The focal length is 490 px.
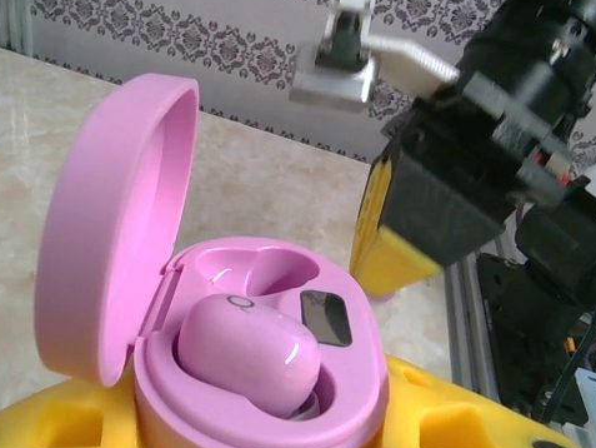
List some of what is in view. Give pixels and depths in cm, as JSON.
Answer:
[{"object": "case", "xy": [239, 443], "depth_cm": 6.2}]

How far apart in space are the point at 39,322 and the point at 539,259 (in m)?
0.443

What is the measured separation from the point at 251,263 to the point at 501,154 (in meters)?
0.146

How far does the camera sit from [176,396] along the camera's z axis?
0.065 metres

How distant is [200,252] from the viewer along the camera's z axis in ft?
0.327

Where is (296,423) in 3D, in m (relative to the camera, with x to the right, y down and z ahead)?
(0.000, 0.026, 0.065)

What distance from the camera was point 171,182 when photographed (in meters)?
0.100

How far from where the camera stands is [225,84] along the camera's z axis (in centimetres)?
75.2

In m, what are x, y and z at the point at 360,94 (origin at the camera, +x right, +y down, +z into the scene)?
(0.029, -0.061, 0.234)

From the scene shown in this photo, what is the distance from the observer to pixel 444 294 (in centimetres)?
51.7

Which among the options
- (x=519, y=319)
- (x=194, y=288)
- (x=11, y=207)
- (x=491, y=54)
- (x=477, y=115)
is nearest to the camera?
(x=194, y=288)

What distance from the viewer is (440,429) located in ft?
0.240

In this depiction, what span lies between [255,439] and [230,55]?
0.726 m

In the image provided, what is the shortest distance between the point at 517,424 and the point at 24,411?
0.222 ft

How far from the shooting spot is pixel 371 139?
758mm

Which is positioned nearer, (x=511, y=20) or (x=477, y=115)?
(x=477, y=115)

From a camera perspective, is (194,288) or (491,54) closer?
(194,288)

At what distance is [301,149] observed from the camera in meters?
0.683
